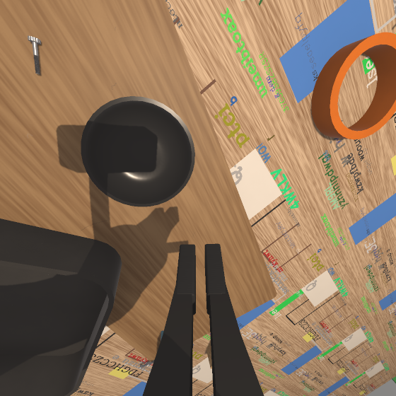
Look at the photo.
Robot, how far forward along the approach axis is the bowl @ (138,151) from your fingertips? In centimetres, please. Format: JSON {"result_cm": 9.3}
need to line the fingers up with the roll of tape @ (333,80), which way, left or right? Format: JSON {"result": "right"}
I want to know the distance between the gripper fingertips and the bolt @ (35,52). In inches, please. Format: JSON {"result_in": 7.3}
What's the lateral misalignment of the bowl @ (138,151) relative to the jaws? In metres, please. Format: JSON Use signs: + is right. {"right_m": -0.058}
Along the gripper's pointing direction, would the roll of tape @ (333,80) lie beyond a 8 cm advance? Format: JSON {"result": true}
